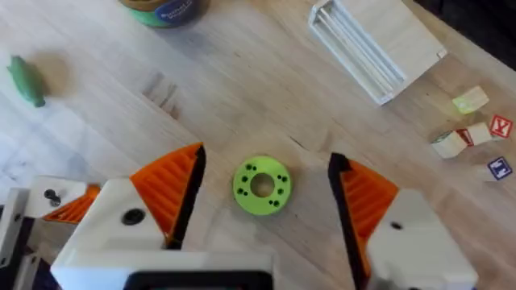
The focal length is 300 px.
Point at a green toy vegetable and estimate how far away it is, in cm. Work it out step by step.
Location: (26, 80)
Edge pixels: (11, 56), (44, 105)
Size in the image = sqrt((44 - 11)^2 + (105 - 56)^2) = 59 px
Real size ≈ 9.0 cm
Depth = focal length * real size / size in the image = 300 * 9.0 / 59 = 45.8 cm
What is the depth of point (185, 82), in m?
0.48
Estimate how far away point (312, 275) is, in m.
0.45
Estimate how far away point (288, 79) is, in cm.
48.5
